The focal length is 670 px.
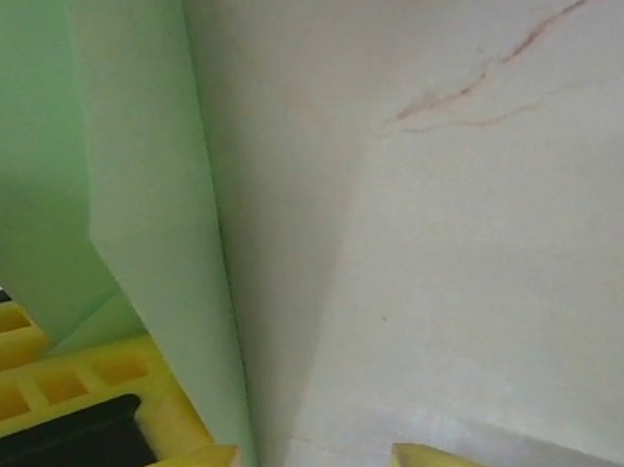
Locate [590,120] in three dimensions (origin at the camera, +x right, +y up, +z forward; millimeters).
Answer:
(33, 13, 79)

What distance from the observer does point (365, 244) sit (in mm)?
115

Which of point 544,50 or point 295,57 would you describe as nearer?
point 544,50

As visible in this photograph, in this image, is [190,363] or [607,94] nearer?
[607,94]

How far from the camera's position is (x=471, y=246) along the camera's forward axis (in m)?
0.098

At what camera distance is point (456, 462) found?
8.3cm

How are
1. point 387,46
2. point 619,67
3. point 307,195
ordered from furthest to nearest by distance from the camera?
point 307,195
point 387,46
point 619,67

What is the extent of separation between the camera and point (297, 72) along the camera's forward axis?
0.111 m

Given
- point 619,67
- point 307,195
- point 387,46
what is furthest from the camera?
point 307,195

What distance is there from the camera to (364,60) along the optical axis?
0.100m

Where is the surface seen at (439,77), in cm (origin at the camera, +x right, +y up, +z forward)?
(1.7, 2.1, 9.2)

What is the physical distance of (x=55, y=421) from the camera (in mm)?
113

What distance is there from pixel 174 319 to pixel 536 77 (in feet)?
0.263

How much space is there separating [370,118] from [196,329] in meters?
0.060

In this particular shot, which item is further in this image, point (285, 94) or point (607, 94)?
point (285, 94)

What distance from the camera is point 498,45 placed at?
8.4cm

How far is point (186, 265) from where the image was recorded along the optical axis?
133 mm

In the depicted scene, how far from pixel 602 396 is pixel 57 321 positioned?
107 millimetres

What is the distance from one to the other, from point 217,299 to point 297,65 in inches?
2.27

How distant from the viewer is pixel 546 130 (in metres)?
0.084

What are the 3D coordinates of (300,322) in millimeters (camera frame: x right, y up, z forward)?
(-2, -18, 137)

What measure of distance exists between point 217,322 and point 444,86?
0.254 feet

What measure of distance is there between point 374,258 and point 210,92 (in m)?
0.046
